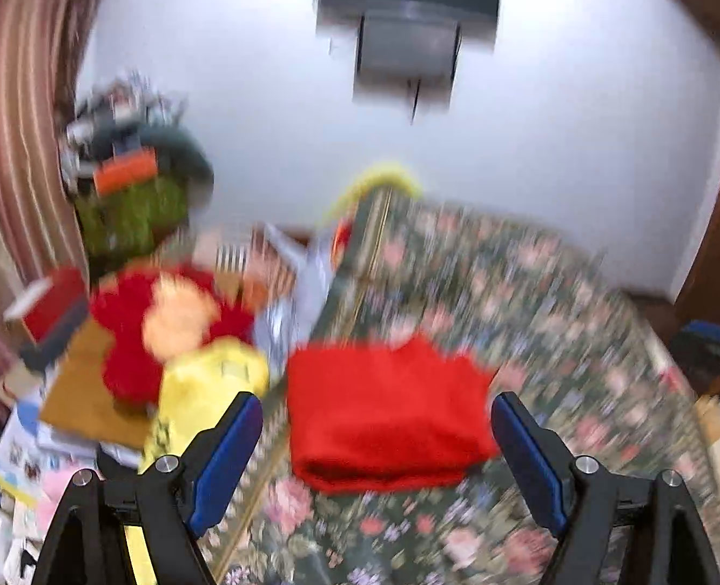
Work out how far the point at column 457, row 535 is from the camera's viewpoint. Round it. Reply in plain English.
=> Depth: 26 cm.
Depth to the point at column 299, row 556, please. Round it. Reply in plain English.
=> 22 cm from the camera.
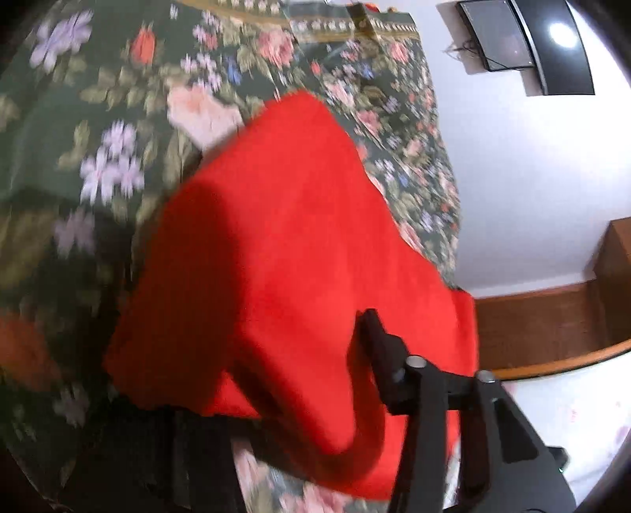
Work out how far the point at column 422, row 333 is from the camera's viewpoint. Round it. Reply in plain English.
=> Depth: 16 cm.
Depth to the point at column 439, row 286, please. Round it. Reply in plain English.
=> 21 cm from the camera.
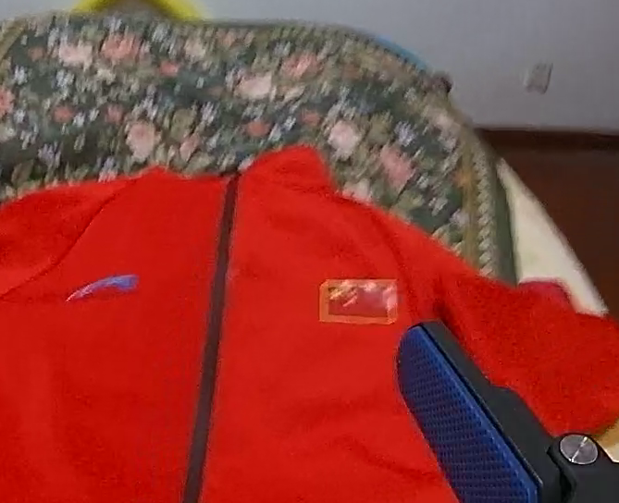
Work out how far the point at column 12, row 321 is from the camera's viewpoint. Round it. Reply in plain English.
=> Depth: 43 cm.
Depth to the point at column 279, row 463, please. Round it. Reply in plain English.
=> 35 cm from the camera.
